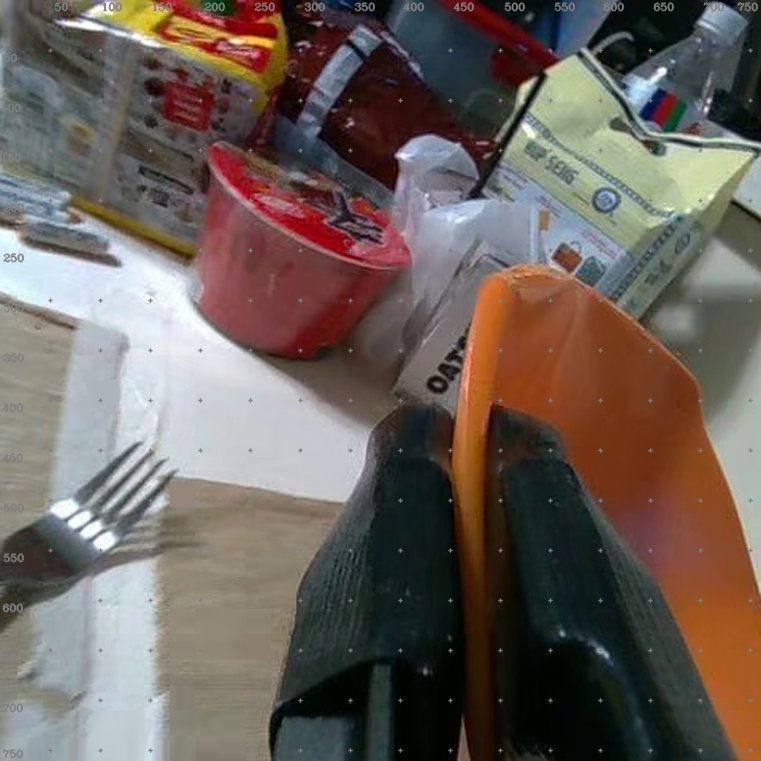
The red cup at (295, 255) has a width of 0.106 meters.
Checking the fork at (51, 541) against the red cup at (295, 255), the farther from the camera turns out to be the red cup.
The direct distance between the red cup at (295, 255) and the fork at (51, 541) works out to 0.168 meters.
